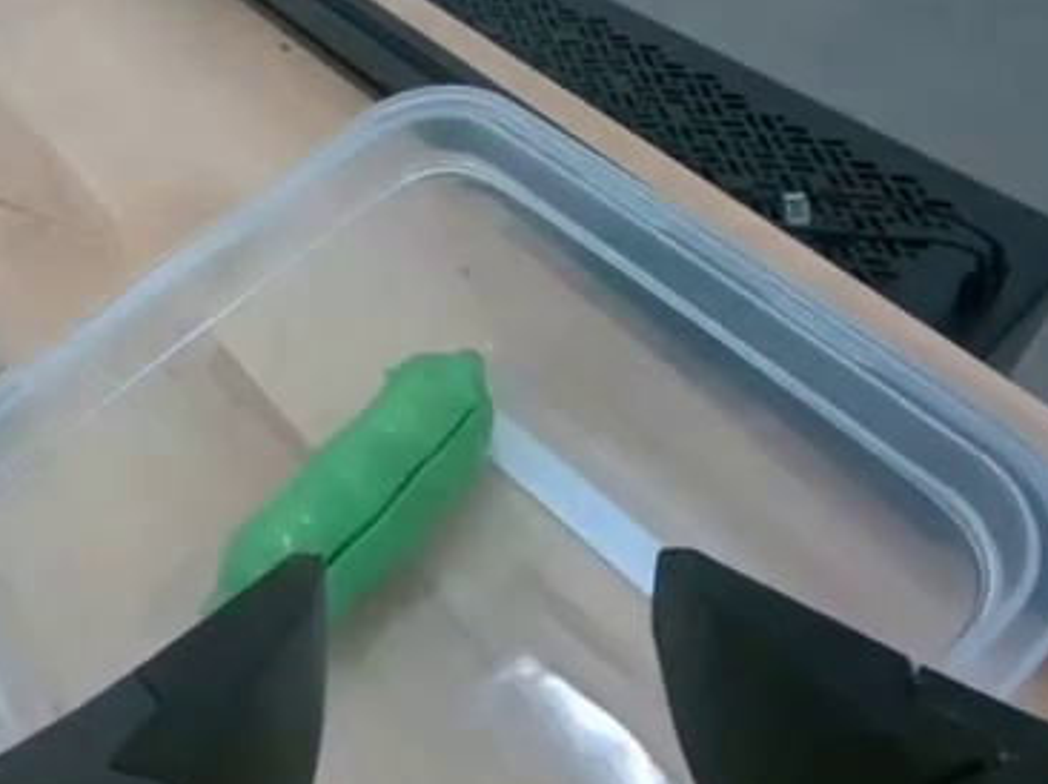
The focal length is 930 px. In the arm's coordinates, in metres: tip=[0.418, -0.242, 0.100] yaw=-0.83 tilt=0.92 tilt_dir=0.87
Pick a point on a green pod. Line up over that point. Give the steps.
Green pod: at (356, 490)
Going straight down, the gripper lands at: (539, 776)
Gap right in the image ≈ -0.036 m
Gap up in the image ≈ 0.057 m
Image right, in the arm's axes = (cos(yaw), sin(yaw)) = (cos(-0.83), sin(-0.83)) = (0.675, -0.738)
Image up, in the arm's axes = (-sin(yaw), cos(yaw)) = (0.738, 0.675)
Move = gap right × image right + gap up × image up = -0.036 × (0.675, -0.738) + 0.057 × (0.738, 0.675) = (0.018, 0.065) m
New position = tip + move = (0.418, -0.242) + (0.018, 0.065) = (0.436, -0.177) m
Distance to move = √(0.018² + 0.065²) = 0.067 m
Lined up before moving (within 0.02 m)? 0.067 ≥ 0.02, so no
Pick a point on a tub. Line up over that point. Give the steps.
Tub: at (974, 490)
Going straight down, the gripper lands at: (539, 776)
Gap right in the image ≈ 0.078 m
Gap up in the image ≈ 0.030 m
Image right, in the arm's axes = (cos(yaw), sin(yaw)) = (cos(-0.83), sin(-0.83)) = (0.675, -0.738)
Image up, in the arm's axes = (-sin(yaw), cos(yaw)) = (0.738, 0.675)
Move = gap right × image right + gap up × image up = 0.078 × (0.675, -0.738) + 0.030 × (0.738, 0.675) = (0.075, -0.037) m
New position = tip + move = (0.418, -0.242) + (0.075, -0.037) = (0.493, -0.279) m
Distance to move = √(0.075² + (-0.037)²) = 0.084 m
Lined up before moving (within 0.02 m)? 0.084 ≥ 0.02, so no
